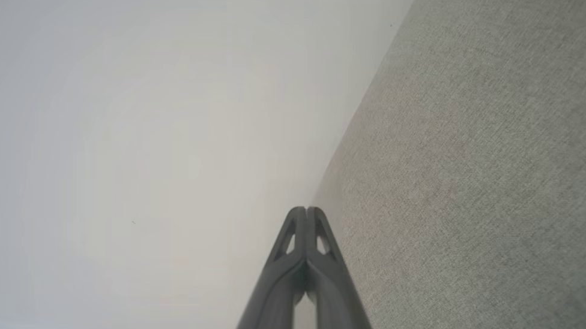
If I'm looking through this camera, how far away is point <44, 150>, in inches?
20.6

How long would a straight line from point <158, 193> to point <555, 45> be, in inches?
24.5

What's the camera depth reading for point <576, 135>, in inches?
4.9

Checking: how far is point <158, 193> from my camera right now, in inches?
23.7

